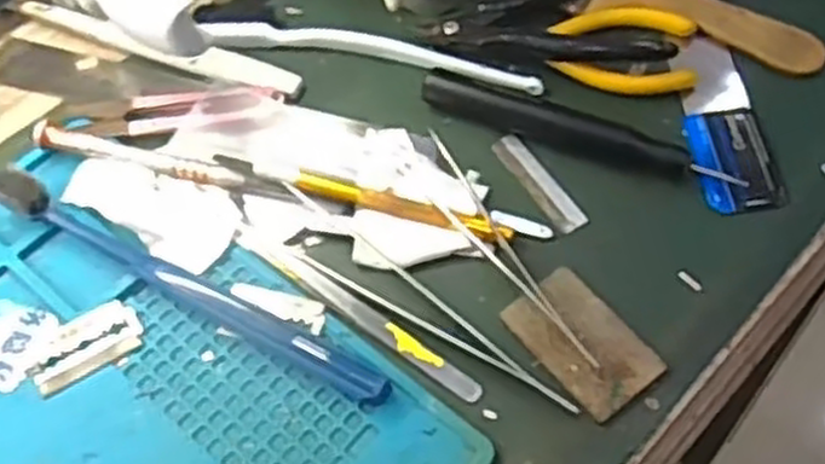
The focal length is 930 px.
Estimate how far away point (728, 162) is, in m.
0.416
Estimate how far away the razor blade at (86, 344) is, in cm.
36.7
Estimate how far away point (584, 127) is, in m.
0.412
